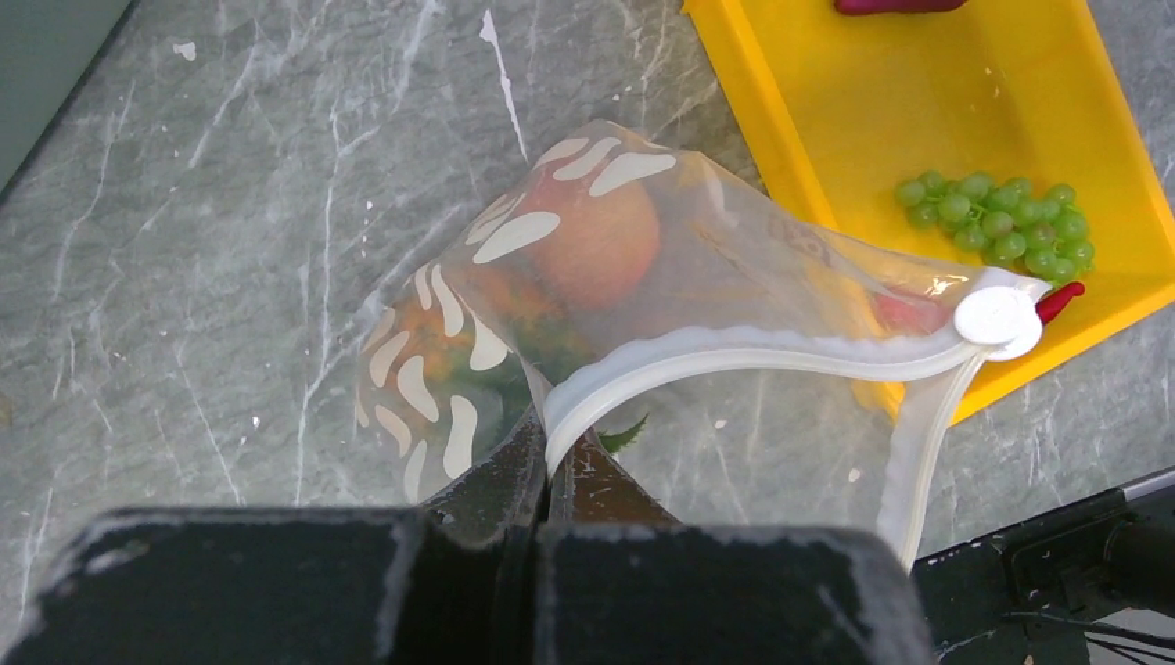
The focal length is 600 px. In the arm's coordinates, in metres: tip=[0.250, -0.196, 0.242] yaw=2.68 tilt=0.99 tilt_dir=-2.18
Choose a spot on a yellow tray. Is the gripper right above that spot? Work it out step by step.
Yellow tray: pixel (875, 97)
Going straight down, the gripper lands at: (496, 394)
Gap right in the picture ~ 0.264 m
Gap up in the picture ~ 0.217 m
Picture right, in the arm's axes = (cos(yaw), sin(yaw)) = (cos(2.68), sin(2.68)) = (-0.895, 0.445)
Picture up, in the arm's axes = (-sin(yaw), cos(yaw)) = (-0.445, -0.895)
Move = gap right * picture right + gap up * picture up = 0.264 * (-0.895, 0.445) + 0.217 * (-0.445, -0.895) = (-0.333, -0.077) m
New position = tip + move = (0.250, -0.196) + (-0.333, -0.077) = (-0.083, -0.273) m
Distance to move = sqrt((-0.333)**2 + (-0.077)**2) = 0.342 m
Lined up (within 0.02 m)? 0.342 >= 0.02, so no
